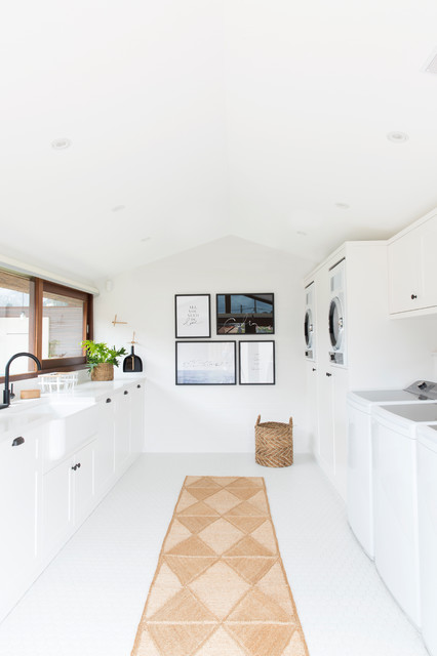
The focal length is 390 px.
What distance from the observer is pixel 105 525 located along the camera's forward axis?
2693 millimetres

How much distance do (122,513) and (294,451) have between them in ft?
7.30

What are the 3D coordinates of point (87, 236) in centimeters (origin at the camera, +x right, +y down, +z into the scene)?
(-108, -76, 325)

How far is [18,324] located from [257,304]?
8.13 feet

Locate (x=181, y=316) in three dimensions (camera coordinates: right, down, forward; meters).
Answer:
(-0.43, -0.14, 4.57)

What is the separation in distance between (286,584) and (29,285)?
2957 mm

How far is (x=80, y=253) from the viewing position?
3584 mm

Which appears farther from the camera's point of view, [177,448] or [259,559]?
[177,448]

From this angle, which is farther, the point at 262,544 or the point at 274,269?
the point at 274,269

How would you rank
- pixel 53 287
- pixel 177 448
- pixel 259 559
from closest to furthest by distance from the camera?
1. pixel 259 559
2. pixel 53 287
3. pixel 177 448

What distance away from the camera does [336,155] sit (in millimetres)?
2258

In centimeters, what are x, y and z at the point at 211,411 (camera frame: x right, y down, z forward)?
(-8, 96, 452)

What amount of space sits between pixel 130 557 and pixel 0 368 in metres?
1.66

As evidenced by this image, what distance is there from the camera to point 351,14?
138 cm

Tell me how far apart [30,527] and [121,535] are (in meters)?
0.73

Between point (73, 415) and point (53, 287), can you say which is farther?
point (53, 287)

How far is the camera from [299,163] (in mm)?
2475

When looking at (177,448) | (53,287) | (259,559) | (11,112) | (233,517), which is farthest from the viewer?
(177,448)

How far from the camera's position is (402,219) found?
2768mm

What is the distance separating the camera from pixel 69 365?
4.04m

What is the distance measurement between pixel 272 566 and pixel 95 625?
0.97 metres

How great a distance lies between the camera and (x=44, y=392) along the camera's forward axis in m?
3.30

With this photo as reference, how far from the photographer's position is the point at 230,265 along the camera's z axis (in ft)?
15.0
